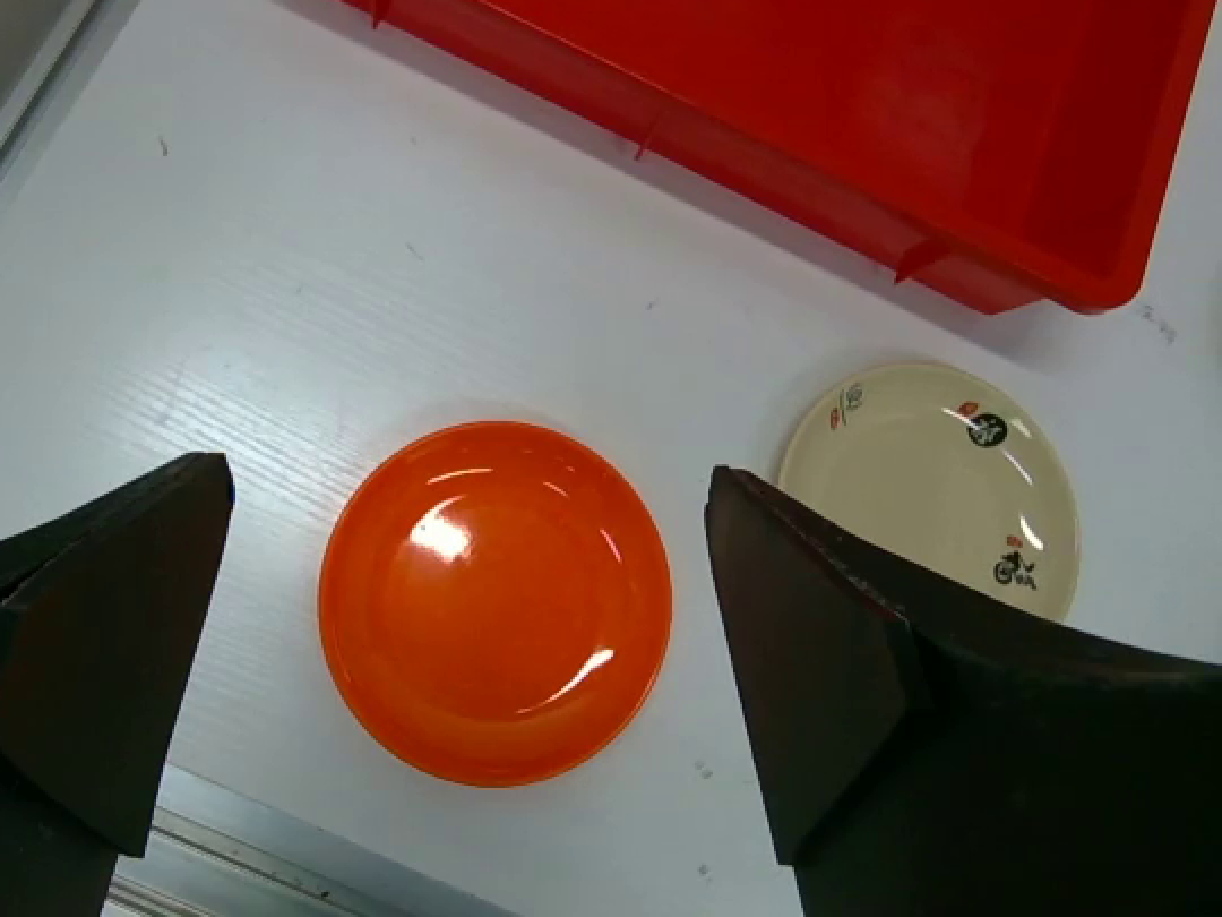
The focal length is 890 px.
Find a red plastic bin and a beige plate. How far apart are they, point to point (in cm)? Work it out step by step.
Red plastic bin: pixel (922, 39), depth ≈ 48.1 cm
Beige plate: pixel (917, 453), depth ≈ 43.0 cm
Gap in the image plane ≈ 22.3 cm
Depth gap = 48.1 - 43.0 = 5.1 cm
Straight-line distance = √(gap in the image plane² + depth gap²) = √(22.3² + 5.1²) = 22.9 cm
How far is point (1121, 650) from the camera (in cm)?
7.3
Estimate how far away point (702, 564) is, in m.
0.406
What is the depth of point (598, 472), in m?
0.396
